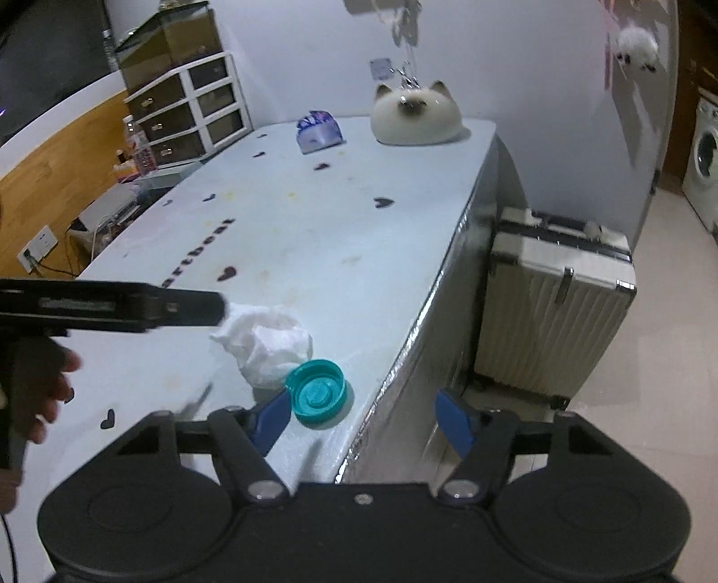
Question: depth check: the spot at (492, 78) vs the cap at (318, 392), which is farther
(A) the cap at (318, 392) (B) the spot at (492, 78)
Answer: (B) the spot at (492, 78)

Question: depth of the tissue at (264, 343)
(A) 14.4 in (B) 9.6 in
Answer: (B) 9.6 in

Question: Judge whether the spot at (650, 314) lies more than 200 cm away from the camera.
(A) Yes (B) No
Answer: (B) No

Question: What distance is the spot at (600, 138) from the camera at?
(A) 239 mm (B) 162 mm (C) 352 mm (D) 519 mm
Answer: (D) 519 mm

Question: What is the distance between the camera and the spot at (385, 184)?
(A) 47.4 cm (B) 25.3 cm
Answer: (A) 47.4 cm

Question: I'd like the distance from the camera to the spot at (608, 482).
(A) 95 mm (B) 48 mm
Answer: (B) 48 mm

